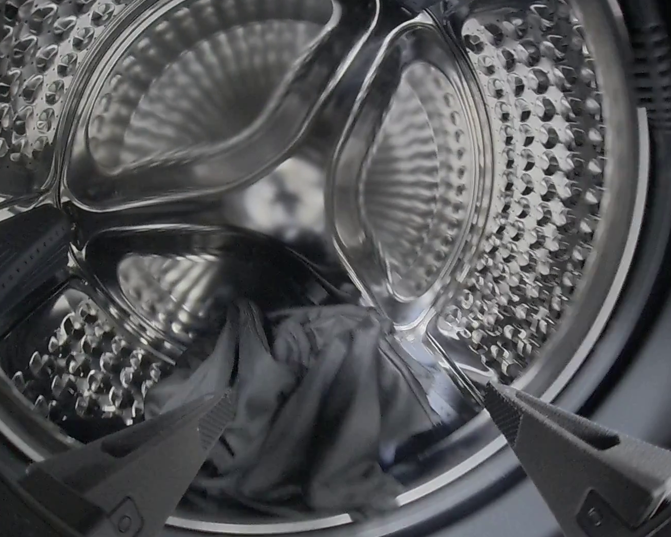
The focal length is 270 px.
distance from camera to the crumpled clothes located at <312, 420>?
The crumpled clothes located at <312, 420> sits about 0.158 m away.

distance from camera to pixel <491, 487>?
Pixel <491, 487> sits about 0.112 m away.

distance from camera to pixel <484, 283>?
Pixel <484, 283> sits about 0.275 m away.

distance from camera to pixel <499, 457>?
Pixel <499, 457> sits about 0.120 m away.

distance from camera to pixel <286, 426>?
Pixel <286, 426> sits about 0.158 m away.

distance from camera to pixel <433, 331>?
Pixel <433, 331> sits about 0.339 m away.

